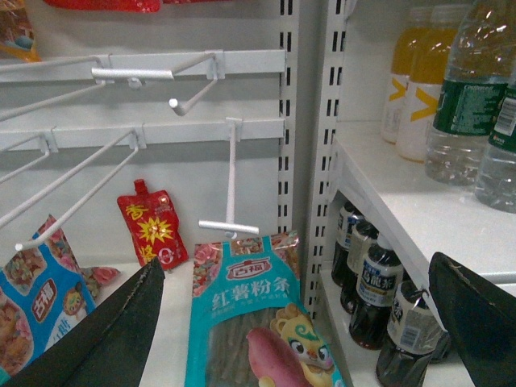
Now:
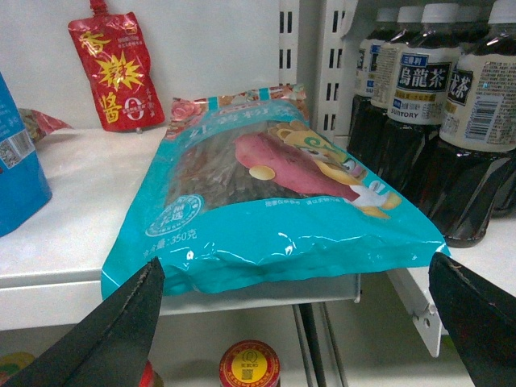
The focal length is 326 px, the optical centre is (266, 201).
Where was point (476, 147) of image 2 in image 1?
[407, 350]
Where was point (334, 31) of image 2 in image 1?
[320, 193]
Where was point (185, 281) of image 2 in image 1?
out of view
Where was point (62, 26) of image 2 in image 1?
[112, 198]
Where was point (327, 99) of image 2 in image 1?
[316, 236]
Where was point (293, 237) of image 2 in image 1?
out of view
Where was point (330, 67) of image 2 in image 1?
[318, 215]
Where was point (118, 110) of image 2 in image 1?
[154, 257]
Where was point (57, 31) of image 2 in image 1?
[108, 201]
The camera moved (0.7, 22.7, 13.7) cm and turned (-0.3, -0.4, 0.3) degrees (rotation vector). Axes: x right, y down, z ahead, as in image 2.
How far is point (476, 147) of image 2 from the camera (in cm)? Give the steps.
In image 1: (407, 350)
Lens distortion: small
With the camera's turn undone = (407, 350) rotated by (0.3, 0.4, -0.3) degrees = (410, 348)
Shift in y = 348 - 147 = 201 px
Pixels from centre = 348 - 201 = 147 px
Depth = (focal length · move down - pixels from centre · move ahead) / shift = (326 · 22.7 - 147 · 13.7) / 201 = (7400.2 - 2013.9) / 201 = 5386.3 / 201 = 26.8 cm
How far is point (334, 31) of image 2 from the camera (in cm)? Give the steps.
In image 1: (320, 193)
Lens distortion: small
With the camera's turn undone = (320, 193) rotated by (0.3, 0.4, -0.3) degrees = (322, 191)
Shift in y = 191 - 31 = 160 px
Pixels from centre = 191 - 201 = -10 px
Depth = (focal length · move down - pixels from centre · move ahead) / shift = (326 · 22.7 - (-10) · 13.7) / 160 = (7400.2 - (-137)) / 160 = 7537.2 / 160 = 47.1 cm
